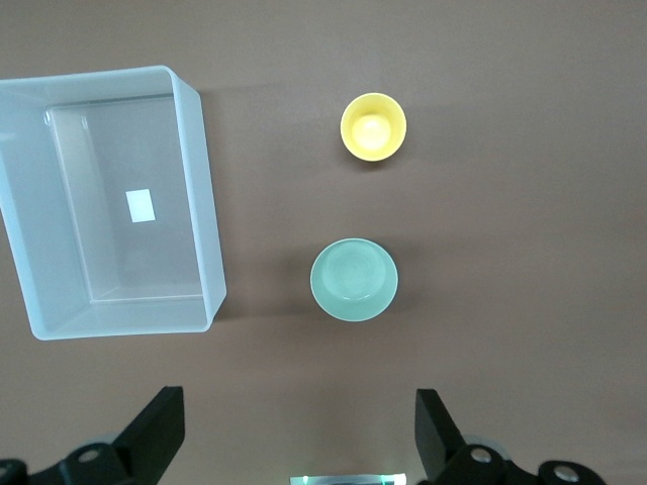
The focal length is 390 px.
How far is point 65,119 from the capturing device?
548mm

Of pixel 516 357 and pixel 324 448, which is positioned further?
pixel 324 448

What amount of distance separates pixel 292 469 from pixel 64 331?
422mm

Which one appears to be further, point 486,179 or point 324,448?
point 324,448

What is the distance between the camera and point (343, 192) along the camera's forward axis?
55.6 cm

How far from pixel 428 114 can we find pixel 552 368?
431mm

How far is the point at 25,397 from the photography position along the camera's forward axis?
0.654 m

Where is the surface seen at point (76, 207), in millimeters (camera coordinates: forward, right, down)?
(577, -372, -58)

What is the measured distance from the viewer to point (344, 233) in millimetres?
569

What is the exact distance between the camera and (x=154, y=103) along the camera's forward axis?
0.538 metres

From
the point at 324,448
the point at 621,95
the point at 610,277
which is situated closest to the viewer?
the point at 621,95

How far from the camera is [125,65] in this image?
1.735 ft

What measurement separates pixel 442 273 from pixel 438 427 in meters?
0.478

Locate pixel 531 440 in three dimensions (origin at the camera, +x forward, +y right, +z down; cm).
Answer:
(63.3, 33.4, 31.5)

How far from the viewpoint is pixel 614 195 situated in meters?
0.540

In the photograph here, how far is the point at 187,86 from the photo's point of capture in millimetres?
479

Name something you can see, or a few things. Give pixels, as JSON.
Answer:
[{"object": "clear plastic bin", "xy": [198, 183]}]

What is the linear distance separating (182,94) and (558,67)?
478 millimetres
